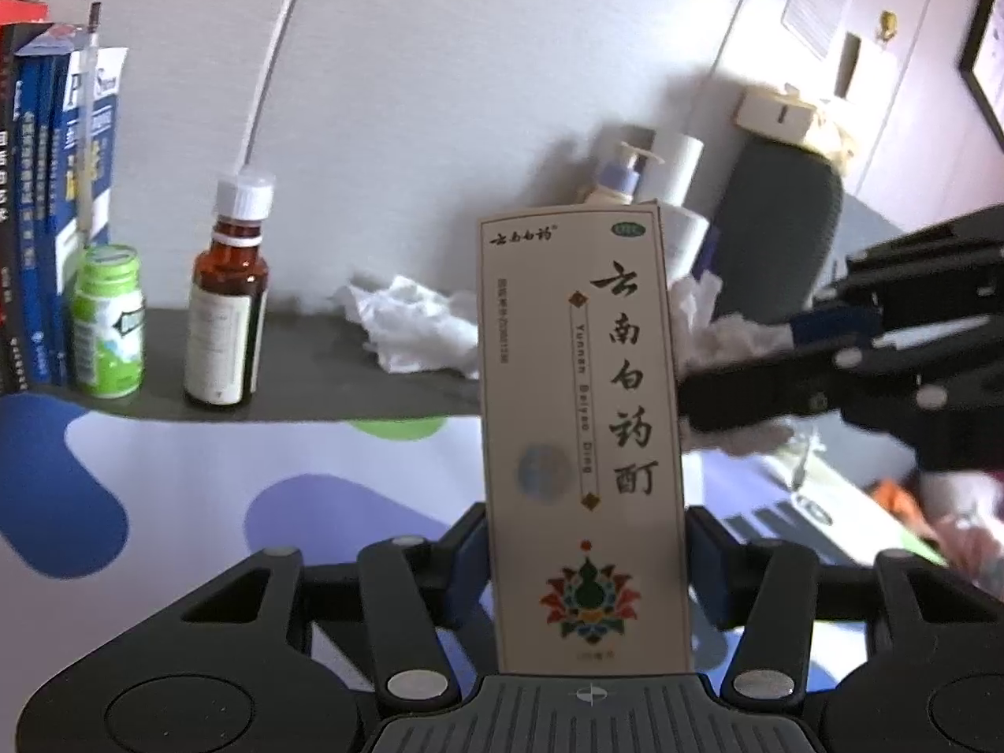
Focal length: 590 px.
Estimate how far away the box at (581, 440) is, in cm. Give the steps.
Actual size ~ 5.0 cm
Endpoints: (483, 446), (679, 436)
Size in pixels = sqrt((679 - 483)**2 + (446 - 436)**2) = 196 px
Depth = focal length * actual size / size in pixels = 590 * 5.0 / 196 = 15.1 cm
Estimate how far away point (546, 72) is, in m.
0.436
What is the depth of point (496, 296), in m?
0.155
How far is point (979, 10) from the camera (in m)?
0.793
